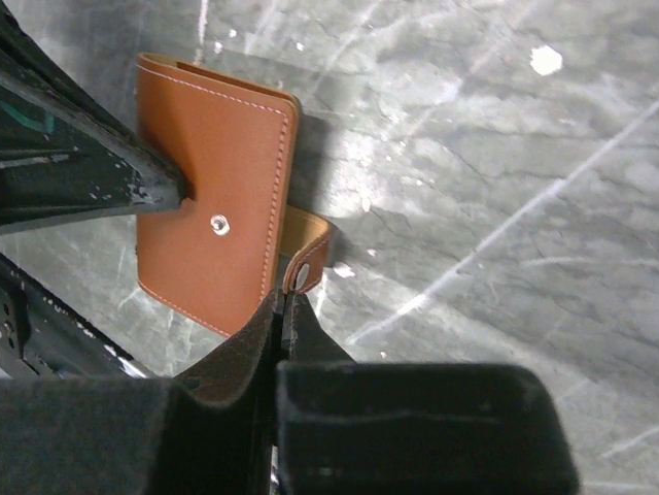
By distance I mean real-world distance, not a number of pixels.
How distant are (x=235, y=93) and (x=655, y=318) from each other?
144 mm

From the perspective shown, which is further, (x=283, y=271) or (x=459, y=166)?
(x=283, y=271)

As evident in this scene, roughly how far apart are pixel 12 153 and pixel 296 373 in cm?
15.9

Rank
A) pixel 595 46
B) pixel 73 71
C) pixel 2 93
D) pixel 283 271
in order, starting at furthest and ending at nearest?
pixel 73 71 > pixel 283 271 > pixel 2 93 > pixel 595 46

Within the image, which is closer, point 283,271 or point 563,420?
point 563,420

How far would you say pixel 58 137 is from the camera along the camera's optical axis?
0.148m

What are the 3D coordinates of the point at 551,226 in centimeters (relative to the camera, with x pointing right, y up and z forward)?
(6.5, 0.6, 13.4)

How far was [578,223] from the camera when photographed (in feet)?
0.429

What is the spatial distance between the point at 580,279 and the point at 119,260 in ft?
0.724

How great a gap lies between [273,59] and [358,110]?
0.122 feet

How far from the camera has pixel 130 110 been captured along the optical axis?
199 mm

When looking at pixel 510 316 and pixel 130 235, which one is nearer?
pixel 510 316

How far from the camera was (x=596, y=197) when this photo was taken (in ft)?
0.414

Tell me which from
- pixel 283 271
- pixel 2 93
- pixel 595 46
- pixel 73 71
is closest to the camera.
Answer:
pixel 595 46

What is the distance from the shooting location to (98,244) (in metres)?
0.250

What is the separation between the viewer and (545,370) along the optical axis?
0.151 m

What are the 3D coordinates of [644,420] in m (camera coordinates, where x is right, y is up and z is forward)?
(0.097, -0.053, 0.142)

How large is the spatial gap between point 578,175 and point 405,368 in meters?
0.115

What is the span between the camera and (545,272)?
14.0 cm

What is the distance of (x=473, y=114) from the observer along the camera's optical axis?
0.133 meters

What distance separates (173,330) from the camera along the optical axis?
24.4 cm

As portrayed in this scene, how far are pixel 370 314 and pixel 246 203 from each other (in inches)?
2.52

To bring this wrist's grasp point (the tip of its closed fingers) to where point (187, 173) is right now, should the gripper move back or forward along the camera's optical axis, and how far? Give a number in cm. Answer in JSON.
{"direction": "forward", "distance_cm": 2.3}

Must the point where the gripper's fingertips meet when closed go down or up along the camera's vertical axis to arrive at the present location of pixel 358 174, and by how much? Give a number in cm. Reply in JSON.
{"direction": "up", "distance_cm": 4.3}

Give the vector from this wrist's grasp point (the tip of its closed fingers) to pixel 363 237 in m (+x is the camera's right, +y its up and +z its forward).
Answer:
(0.026, 0.022, 0.017)

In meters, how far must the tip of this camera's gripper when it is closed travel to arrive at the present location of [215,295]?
0.051

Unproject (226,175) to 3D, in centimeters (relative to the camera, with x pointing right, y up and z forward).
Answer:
(-3.8, 2.6, 16.2)
